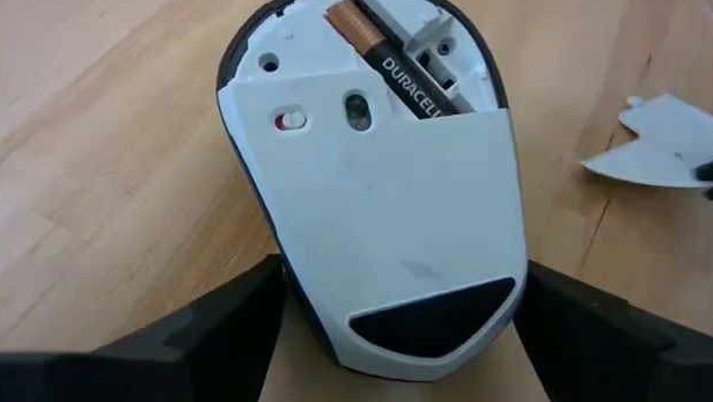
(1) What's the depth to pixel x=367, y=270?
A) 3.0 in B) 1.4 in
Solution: A)
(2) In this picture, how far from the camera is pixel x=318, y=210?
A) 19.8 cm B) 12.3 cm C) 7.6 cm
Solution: C)
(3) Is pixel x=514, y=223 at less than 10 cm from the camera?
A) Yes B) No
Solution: A)
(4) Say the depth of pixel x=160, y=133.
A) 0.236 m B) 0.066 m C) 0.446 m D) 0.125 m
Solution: D)
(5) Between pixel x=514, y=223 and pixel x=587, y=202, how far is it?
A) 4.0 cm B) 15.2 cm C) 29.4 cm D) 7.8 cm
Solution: D)
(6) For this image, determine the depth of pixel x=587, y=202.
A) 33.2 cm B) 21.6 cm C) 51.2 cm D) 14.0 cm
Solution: D)
